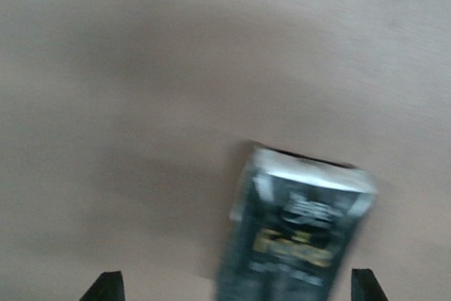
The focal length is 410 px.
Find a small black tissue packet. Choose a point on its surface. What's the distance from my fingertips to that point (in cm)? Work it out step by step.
Where the fingertips would meet: at (237, 280), depth ~ 16.4 cm
Small black tissue packet: at (301, 207), depth ~ 16.7 cm
Ahead = object depth - fingertip depth = 16.7 - 16.4 = 0.3 cm
Right of the fingertips ~ 2.5 cm
Down from the fingertips ~ -2.8 cm
Straight-line distance = sqrt(ahead**2 + right**2 + down**2) = sqrt(0.3**2 + 2.5**2 + (-2.8)**2) = 3.8 cm
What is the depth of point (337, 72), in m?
0.177
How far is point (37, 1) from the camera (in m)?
0.173
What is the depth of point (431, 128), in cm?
18.1
